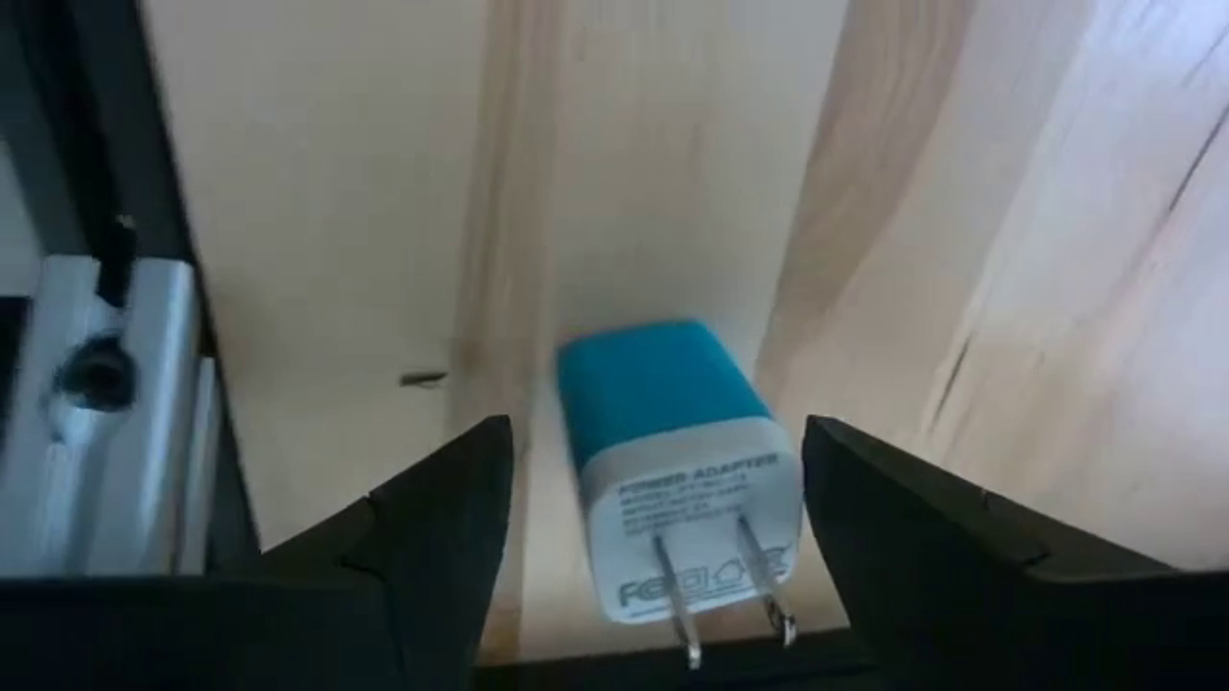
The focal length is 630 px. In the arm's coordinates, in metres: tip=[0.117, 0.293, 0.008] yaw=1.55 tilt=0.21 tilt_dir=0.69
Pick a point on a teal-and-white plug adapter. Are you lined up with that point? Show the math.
Teal-and-white plug adapter: pixel (676, 467)
Going straight down, the gripper lands at: (670, 451)
Offset right in the picture ≈ -0.004 m
Offset up in the picture ≈ 0.014 m, ignoring height (the point only appears below the landing spot because of the viewpoint)
Picture right, in the arm's axes = (cos(yaw), sin(yaw)) = (cos(1.55), sin(1.55)) = (0.021, 1.000)
Picture up, in the arm's axes = (-sin(yaw), cos(yaw)) = (-1.000, 0.021)
Move = offset right × picture right + offset up × picture up = -0.004 × (0.021, 1.000) + 0.014 × (-1.000, 0.021) = (-0.014, -0.004) m
Goal = tip + move = (0.117, 0.293) + (-0.014, -0.004) = (0.103, 0.289) m
Distance to move = √((-0.014)² + (-0.004)²) = 0.015 m
Lined up (within 0.02 m)? 0.015 < 0.02, so yes
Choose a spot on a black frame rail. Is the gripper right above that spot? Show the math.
Black frame rail: pixel (141, 135)
Going straight down, the gripper lands at: (670, 451)
Offset right in the picture ≈ -0.073 m
Offset up in the picture ≈ 0.052 m
Picture right, in the arm's axes = (cos(yaw), sin(yaw)) = (cos(1.55), sin(1.55)) = (0.021, 1.000)
Picture up, in the arm's axes = (-sin(yaw), cos(yaw)) = (-1.000, 0.021)
Move = offset right × picture right + offset up × picture up = -0.073 × (0.021, 1.000) + 0.052 × (-1.000, 0.021) = (-0.054, -0.072) m
Goal = tip + move = (0.117, 0.293) + (-0.054, -0.072) = (0.063, 0.221) m
Distance to move = √((-0.054)² + (-0.072)²) = 0.090 m
Lined up (within 0.02 m)? 0.090 ≥ 0.02, so no
